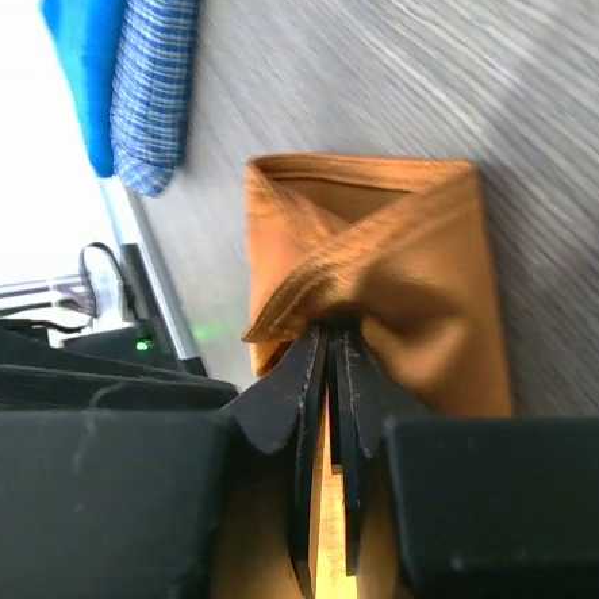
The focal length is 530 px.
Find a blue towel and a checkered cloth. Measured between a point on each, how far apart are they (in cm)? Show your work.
Blue towel: pixel (84, 3), depth ~ 24.8 cm
Checkered cloth: pixel (158, 30), depth ~ 22.6 cm
Offset across the image ~ 4.9 cm
Depth offset = 24.8 - 22.6 = 2.2 cm
Distance = sqrt(offset across the image**2 + depth offset**2) = sqrt(4.9**2 + 2.2**2) = 5.4 cm
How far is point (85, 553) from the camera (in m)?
0.029
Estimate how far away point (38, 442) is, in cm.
3.4
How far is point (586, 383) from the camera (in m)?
0.094
